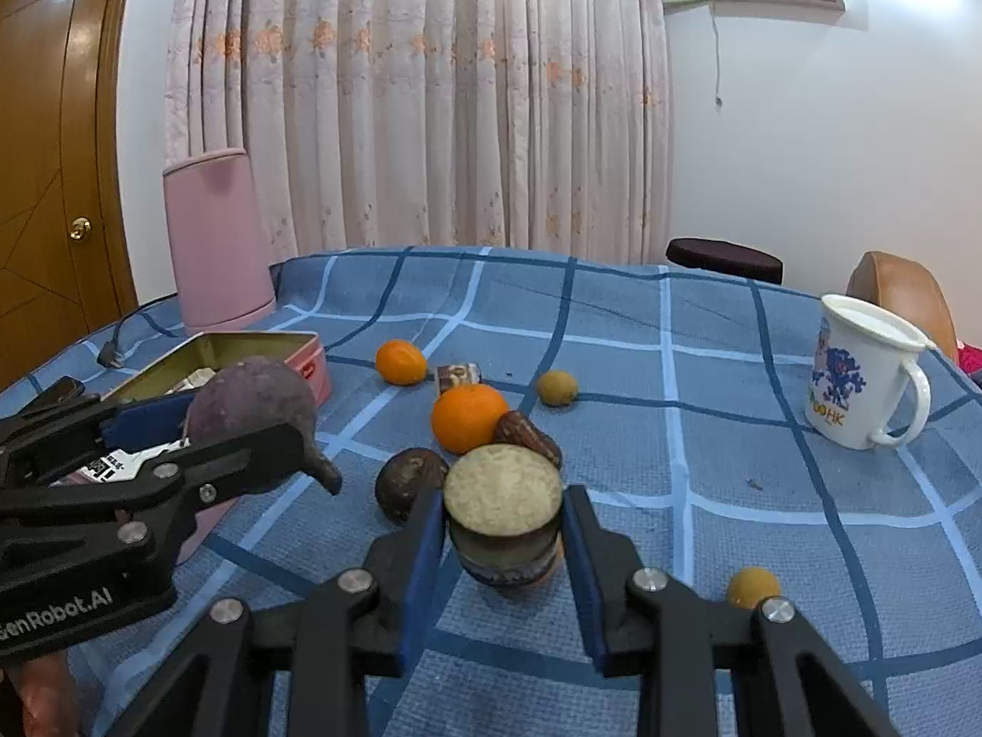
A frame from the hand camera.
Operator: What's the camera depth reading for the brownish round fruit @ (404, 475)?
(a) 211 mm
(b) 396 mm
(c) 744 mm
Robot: (a)
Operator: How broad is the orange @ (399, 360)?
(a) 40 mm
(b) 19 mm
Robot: (a)
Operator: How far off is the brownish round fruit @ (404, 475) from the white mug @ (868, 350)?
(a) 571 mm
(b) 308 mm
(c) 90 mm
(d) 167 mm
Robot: (b)
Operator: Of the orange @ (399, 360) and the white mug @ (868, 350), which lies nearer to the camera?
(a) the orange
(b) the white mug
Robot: (b)
